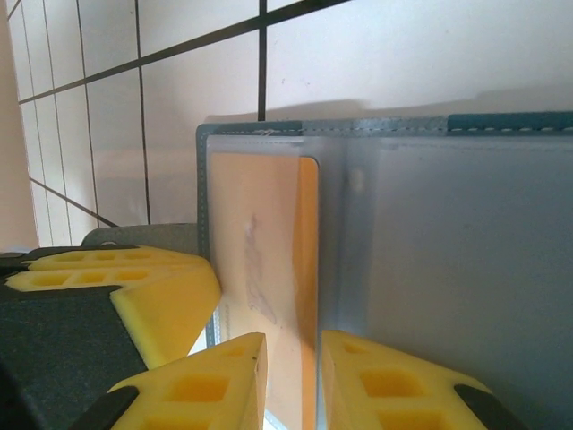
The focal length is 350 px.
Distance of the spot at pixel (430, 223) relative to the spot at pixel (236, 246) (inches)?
Around 2.6 inches.
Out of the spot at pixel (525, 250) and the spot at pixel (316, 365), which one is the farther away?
The spot at pixel (316, 365) is the more distant one.
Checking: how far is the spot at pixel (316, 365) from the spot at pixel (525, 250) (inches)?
~2.4 inches
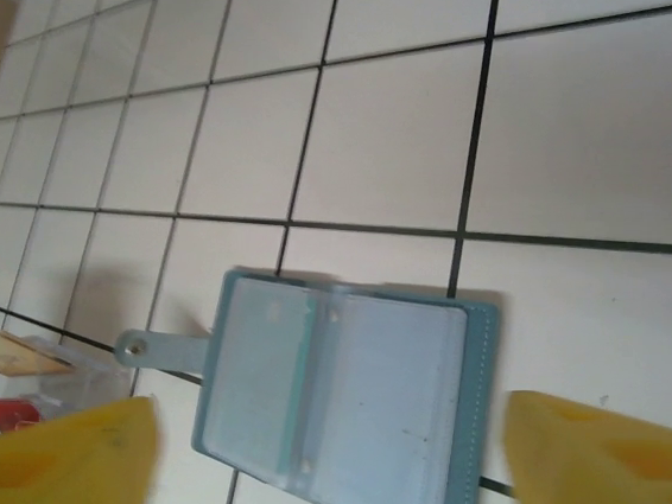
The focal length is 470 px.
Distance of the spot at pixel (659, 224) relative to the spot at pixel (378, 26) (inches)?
Around 7.0 inches.
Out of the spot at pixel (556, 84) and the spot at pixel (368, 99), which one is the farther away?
The spot at pixel (368, 99) is the more distant one.
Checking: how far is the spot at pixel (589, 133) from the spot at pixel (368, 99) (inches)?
~4.4 inches
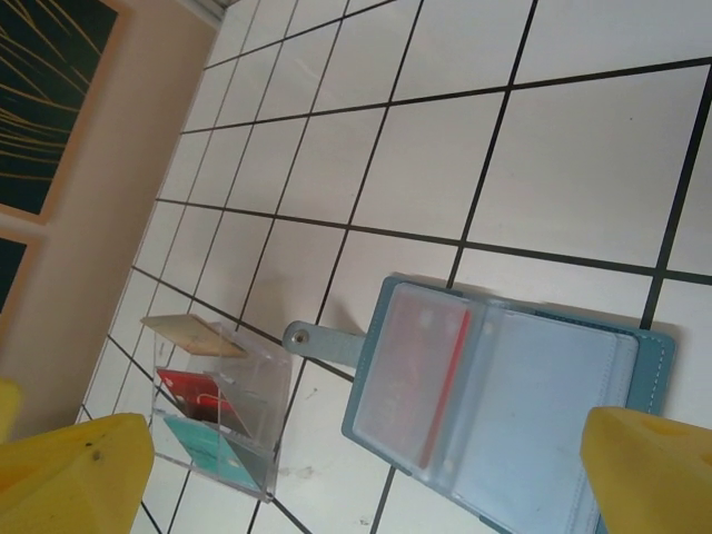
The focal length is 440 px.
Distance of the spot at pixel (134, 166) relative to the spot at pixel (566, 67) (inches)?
Around 24.0 inches.
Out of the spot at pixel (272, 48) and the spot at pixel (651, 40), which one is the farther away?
The spot at pixel (272, 48) is the more distant one.
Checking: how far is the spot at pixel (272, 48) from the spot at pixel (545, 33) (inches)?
~13.3 inches
